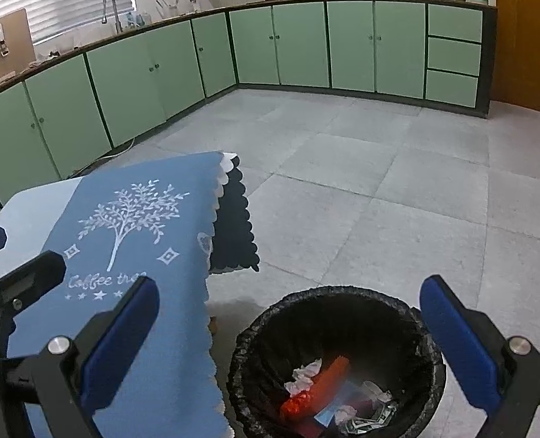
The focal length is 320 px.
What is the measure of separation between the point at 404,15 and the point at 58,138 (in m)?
2.280

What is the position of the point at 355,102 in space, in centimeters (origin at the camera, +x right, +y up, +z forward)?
(59.6, 81.5, 206.9)

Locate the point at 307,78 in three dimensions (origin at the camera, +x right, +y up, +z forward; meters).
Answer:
(0.282, 1.096, 2.295)

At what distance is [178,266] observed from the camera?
377 millimetres

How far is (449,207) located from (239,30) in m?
2.198

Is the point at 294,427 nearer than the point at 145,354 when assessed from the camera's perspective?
No

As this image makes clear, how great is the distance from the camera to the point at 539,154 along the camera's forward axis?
1.283m

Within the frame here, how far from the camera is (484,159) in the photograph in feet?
4.331

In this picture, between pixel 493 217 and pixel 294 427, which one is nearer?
pixel 294 427

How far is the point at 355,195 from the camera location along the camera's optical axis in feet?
4.152

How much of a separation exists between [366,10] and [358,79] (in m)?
0.525

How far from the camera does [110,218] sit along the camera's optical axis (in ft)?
1.590

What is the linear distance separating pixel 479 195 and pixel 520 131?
3.041 feet

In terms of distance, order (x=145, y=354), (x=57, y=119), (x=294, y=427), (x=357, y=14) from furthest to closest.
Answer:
1. (x=357, y=14)
2. (x=57, y=119)
3. (x=294, y=427)
4. (x=145, y=354)

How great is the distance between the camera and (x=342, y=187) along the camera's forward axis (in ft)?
4.338

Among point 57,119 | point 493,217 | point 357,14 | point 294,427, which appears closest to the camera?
point 294,427

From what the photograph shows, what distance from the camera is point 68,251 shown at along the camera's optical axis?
1.414ft

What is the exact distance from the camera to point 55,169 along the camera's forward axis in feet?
5.205

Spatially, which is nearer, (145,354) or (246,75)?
(145,354)

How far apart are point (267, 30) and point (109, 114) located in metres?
1.380

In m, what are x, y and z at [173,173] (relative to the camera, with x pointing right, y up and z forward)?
(-0.181, 0.083, 0.572)

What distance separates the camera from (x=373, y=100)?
207.7 centimetres

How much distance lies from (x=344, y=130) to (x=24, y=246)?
1.666m
